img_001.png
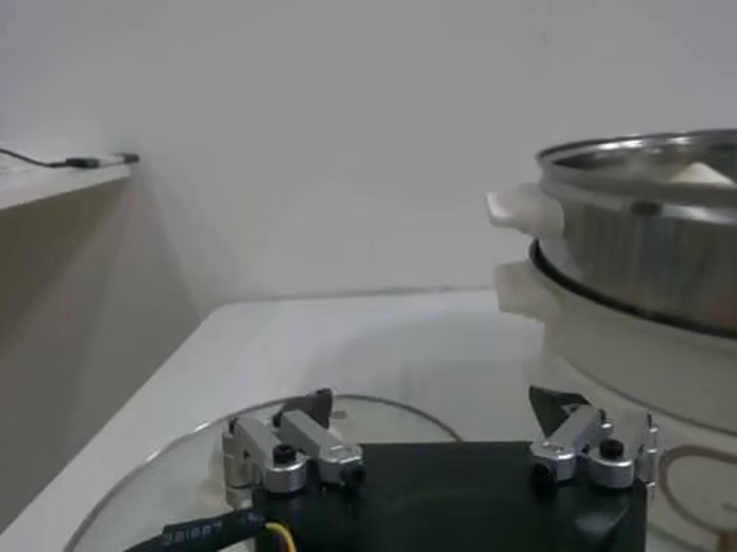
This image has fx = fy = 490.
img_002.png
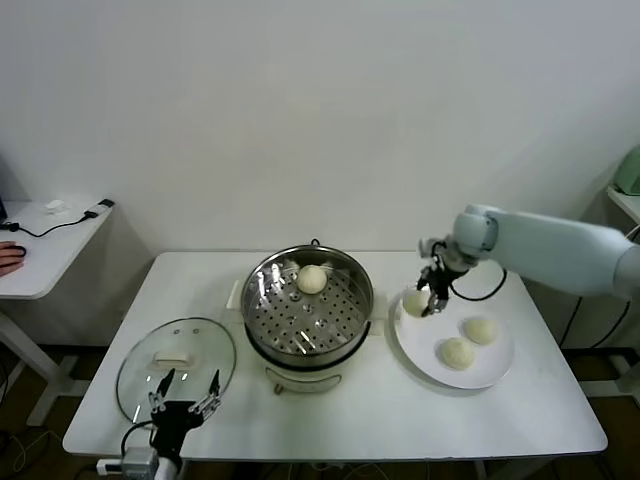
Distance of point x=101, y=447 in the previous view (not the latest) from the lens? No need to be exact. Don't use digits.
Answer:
Forty-five centimetres.
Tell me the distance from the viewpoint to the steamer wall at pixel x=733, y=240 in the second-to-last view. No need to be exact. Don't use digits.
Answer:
Twenty-one centimetres.
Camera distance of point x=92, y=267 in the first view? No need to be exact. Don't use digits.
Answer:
Seventy-five centimetres.
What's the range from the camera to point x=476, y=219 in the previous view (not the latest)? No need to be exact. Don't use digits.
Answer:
Sixty-seven centimetres.
